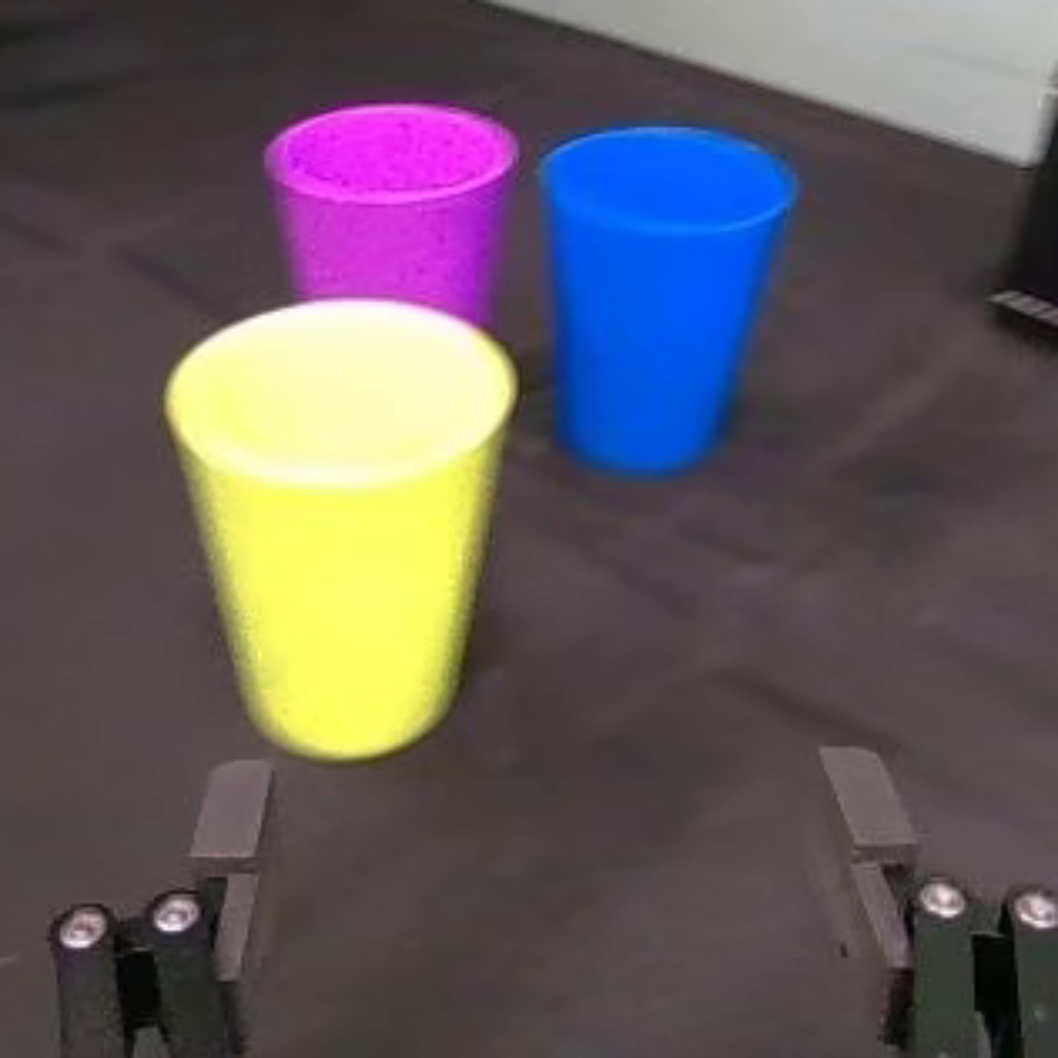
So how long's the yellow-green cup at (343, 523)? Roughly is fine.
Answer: About 95mm
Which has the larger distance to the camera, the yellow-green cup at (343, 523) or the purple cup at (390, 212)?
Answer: The purple cup
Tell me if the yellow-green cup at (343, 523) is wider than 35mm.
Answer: Yes
